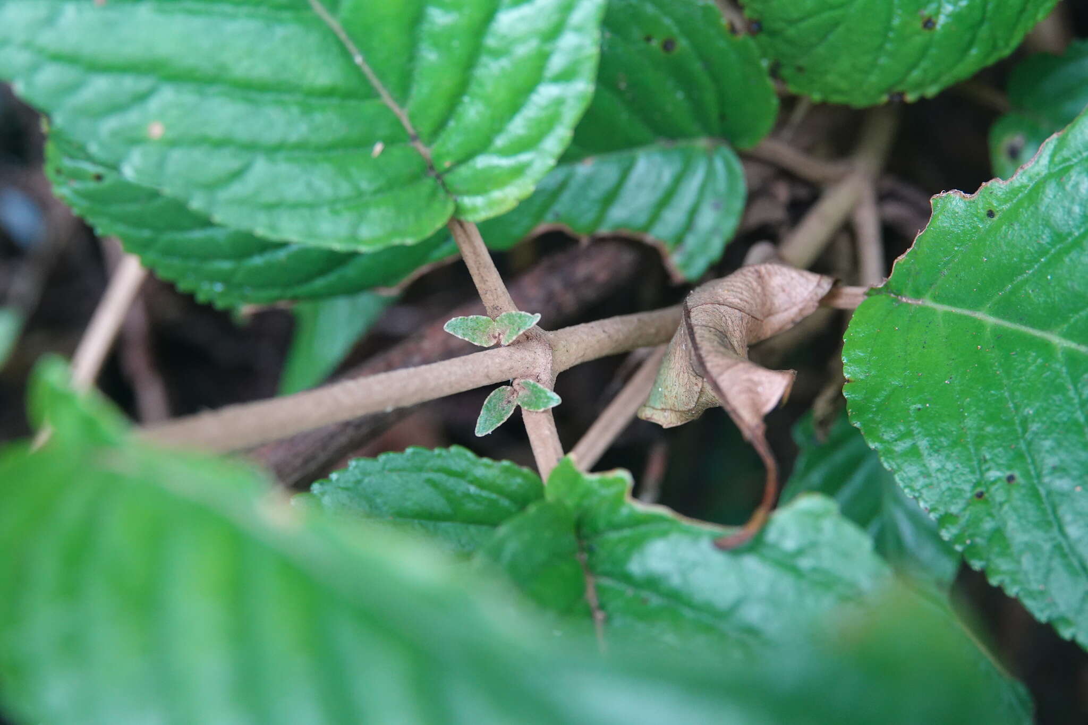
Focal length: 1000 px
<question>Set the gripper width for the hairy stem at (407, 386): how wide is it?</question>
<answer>Looks like 0.2 inches.</answer>
